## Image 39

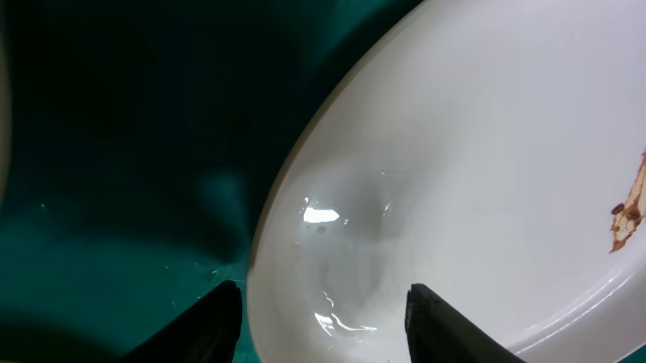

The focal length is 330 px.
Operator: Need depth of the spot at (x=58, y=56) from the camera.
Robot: The spot at (x=58, y=56) sits about 7.0 cm away.
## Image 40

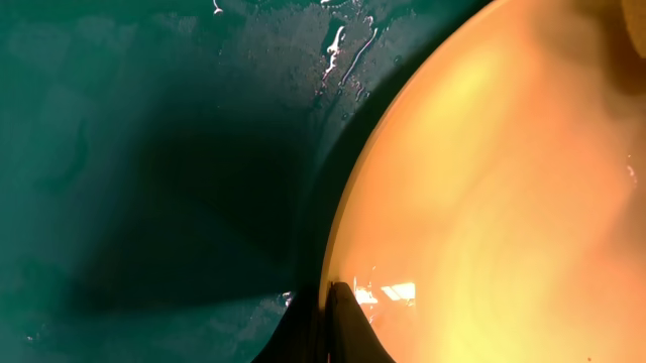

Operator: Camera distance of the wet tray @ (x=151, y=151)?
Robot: The camera is 9.2 cm from the wet tray @ (x=151, y=151).
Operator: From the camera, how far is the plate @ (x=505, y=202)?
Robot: The depth is 10.8 cm.
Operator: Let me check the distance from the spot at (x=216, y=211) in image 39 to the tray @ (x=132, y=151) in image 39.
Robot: Straight line: 2.7 cm.
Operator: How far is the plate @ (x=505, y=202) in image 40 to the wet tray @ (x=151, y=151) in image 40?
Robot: The distance is about 11.1 cm.
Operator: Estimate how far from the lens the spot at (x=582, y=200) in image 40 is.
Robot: 11.2 cm or so.
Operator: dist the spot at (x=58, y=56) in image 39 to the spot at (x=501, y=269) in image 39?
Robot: Around 15.5 cm.
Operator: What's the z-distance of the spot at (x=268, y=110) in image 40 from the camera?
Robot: 9.4 cm, roughly.
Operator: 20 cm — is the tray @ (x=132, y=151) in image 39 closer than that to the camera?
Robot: Yes
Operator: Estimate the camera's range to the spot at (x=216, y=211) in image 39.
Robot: About 9.5 cm.
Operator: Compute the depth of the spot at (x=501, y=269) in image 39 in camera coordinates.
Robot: 13.1 cm from the camera.
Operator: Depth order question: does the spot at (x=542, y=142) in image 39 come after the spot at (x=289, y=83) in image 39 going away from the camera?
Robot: Yes
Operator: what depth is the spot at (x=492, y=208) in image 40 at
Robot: About 10.8 cm.
